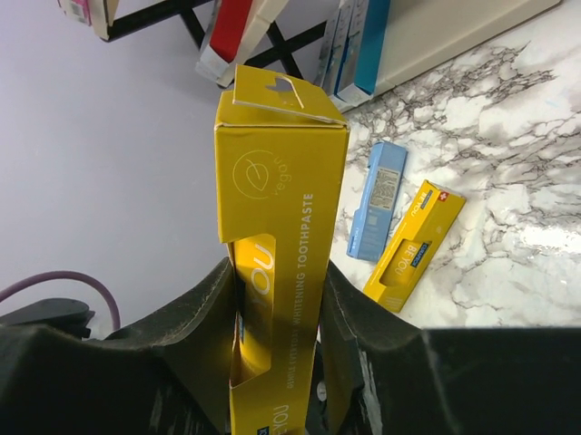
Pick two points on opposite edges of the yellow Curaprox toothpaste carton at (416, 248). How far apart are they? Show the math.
True size ≈ 4.8 cm
Edges: (394, 236), (432, 257)
Apparent size = √((432 - 394)² + (257 - 236)²) = 43 px
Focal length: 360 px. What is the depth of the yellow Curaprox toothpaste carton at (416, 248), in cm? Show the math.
Depth = focal length × true size / apparent size = 360 × 4.8 / 43 = 40.2 cm
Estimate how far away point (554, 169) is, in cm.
30.5
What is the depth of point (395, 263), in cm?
41.6
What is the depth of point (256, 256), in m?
0.11
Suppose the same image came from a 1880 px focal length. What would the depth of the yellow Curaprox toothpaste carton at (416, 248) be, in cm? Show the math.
Depth = focal length × true size / apparent size = 1880 × 4.8 / 43 = 209.9 cm
